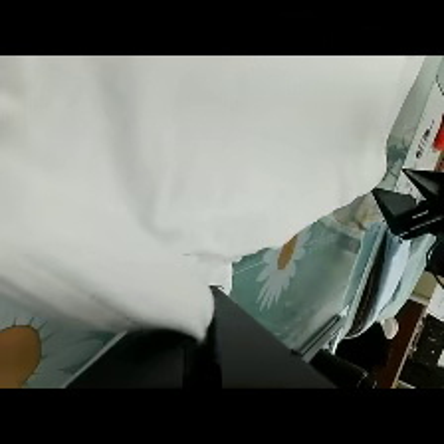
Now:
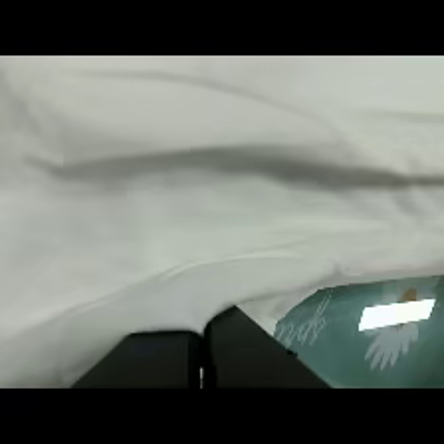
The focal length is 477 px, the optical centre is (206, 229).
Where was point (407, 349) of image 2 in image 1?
[288, 284]
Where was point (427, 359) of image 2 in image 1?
[301, 290]
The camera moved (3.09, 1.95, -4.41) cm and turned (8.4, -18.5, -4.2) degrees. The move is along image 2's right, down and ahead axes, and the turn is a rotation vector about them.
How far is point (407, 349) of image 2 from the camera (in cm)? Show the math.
Same point in image 1: (288, 284)
Lens distortion: small
Without the rotation = (288, 284) rotated by (-8.4, 18.5, 4.2) degrees = (460, 381)
Shift in x = 460 - 407 = 53 px
Pixels from centre = 460 - 206 = 254 px
Depth = (focal length * move right - pixels from centre * move ahead) / shift = (477 * 3.09 - 254 * (-4.41)) / 53 = (1473.93 - (-1120.14)) / 53 = 2594.07 / 53 = 48.9 cm
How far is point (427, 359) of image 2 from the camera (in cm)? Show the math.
Same point in image 1: (301, 290)
Lens distortion: small
Without the rotation = (301, 290) rotated by (-8.4, 18.5, 4.2) degrees = (477, 391)
Shift in x = 477 - 427 = 50 px
Pixels from centre = 477 - 206 = 271 px
Depth = (focal length * move right - pixels from centre * move ahead) / shift = (477 * 3.09 - 271 * (-4.41)) / 50 = (1473.93 - (-1195.11)) / 50 = 2669.04 / 50 = 53.4 cm
